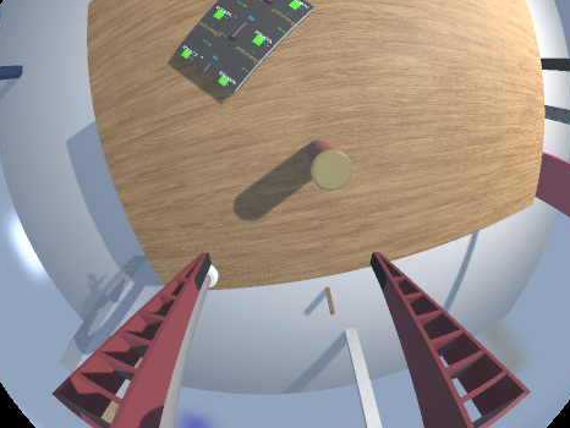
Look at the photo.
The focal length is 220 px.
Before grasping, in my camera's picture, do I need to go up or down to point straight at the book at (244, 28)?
Up.

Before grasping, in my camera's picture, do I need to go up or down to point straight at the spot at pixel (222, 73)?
Up.

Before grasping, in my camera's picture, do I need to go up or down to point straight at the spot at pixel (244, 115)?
Up.

